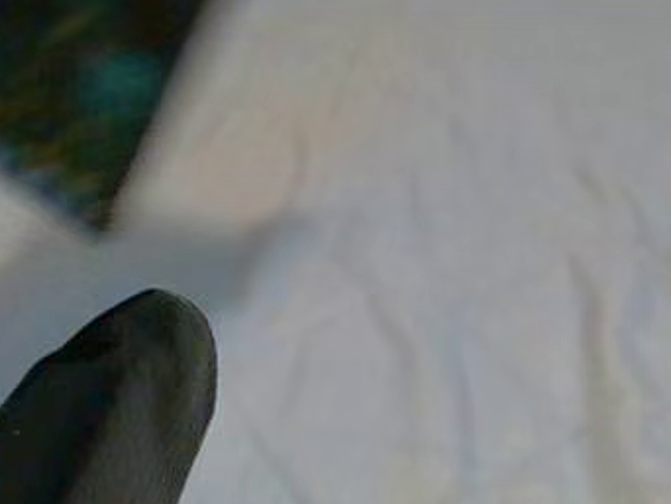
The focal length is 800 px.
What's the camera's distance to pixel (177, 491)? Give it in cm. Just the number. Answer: 9.5
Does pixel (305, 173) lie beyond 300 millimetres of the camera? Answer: Yes.
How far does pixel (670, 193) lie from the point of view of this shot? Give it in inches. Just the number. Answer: 20.5
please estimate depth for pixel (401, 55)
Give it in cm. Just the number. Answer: 80.0
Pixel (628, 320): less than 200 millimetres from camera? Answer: No.
